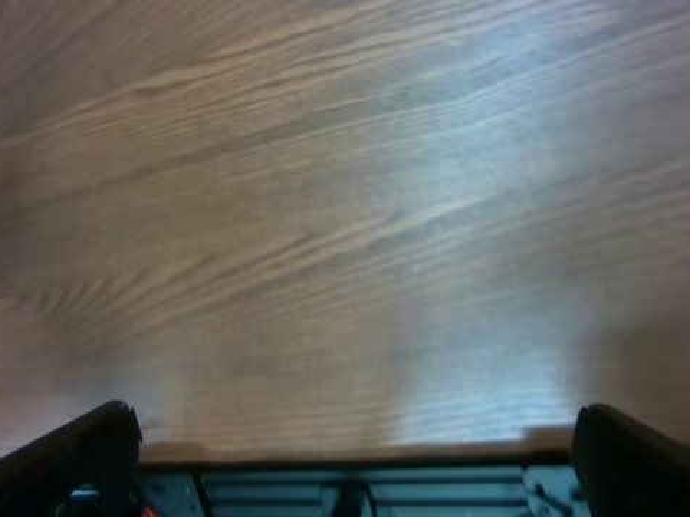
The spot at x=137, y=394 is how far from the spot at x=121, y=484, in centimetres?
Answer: About 44.4 centimeters.
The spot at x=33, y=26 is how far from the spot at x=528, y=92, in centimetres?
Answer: About 45.1 centimeters.
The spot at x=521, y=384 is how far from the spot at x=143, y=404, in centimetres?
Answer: About 37.4 centimeters.
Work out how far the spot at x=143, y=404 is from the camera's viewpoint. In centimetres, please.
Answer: About 48.7 centimeters.
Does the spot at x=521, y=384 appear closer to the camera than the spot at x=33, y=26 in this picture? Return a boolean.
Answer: True
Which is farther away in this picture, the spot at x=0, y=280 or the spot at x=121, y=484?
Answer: The spot at x=0, y=280.
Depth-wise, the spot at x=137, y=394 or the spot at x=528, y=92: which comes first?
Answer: The spot at x=528, y=92.
